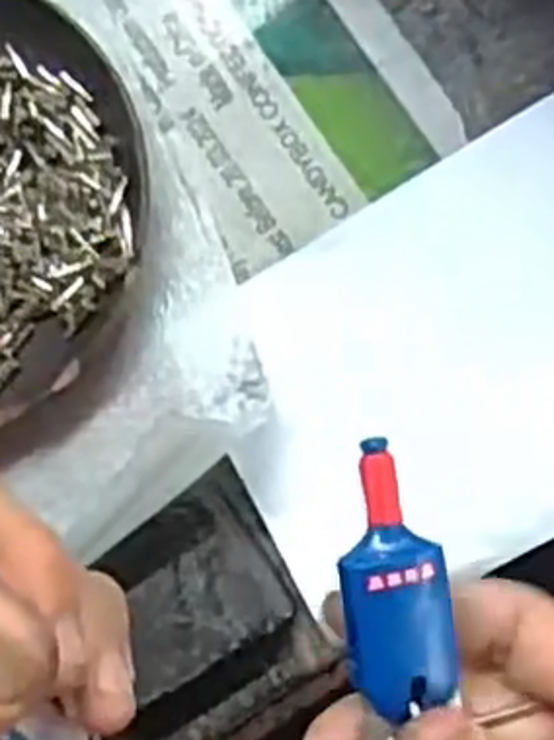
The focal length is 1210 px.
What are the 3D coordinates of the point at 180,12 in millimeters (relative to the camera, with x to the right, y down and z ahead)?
(-25, -94, 320)

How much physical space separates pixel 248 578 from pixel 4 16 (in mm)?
157

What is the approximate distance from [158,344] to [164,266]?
0.068ft

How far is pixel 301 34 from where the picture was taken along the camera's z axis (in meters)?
0.314

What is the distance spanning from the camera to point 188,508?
0.304 meters

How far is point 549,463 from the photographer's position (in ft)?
0.986

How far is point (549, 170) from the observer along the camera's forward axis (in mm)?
299

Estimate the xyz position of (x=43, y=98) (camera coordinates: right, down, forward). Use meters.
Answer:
(-0.060, -0.070, 0.314)

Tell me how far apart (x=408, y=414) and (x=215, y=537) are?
58mm

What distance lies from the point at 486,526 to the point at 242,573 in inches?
2.46

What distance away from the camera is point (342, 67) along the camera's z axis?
0.312 metres

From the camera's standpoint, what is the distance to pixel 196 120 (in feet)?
1.044

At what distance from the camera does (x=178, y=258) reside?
0.317 meters

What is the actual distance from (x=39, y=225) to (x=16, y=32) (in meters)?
0.051

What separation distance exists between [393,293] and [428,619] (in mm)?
91

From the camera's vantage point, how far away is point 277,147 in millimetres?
315

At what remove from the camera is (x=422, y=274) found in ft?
1.013

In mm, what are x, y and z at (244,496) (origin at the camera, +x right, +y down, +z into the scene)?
(-8, 33, 315)
